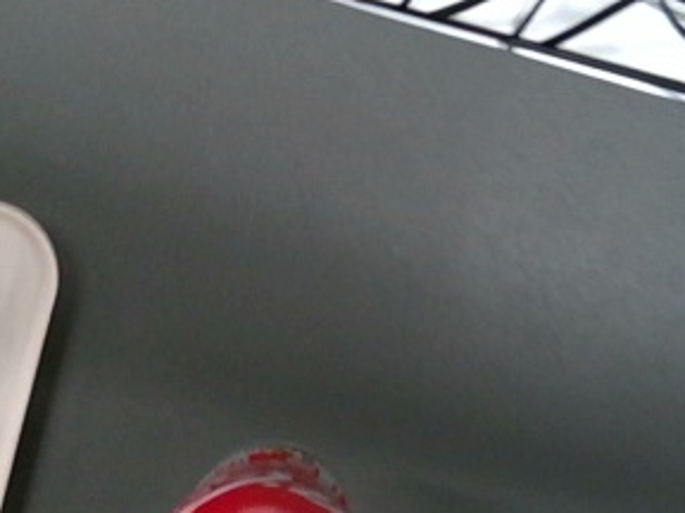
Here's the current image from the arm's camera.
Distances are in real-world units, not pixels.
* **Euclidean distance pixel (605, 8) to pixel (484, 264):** 139mm.
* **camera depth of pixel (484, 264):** 434mm.
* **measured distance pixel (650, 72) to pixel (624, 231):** 80mm.
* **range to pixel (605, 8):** 456mm.
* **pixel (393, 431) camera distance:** 423mm.
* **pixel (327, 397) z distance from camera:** 420mm.
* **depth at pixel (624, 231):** 443mm.
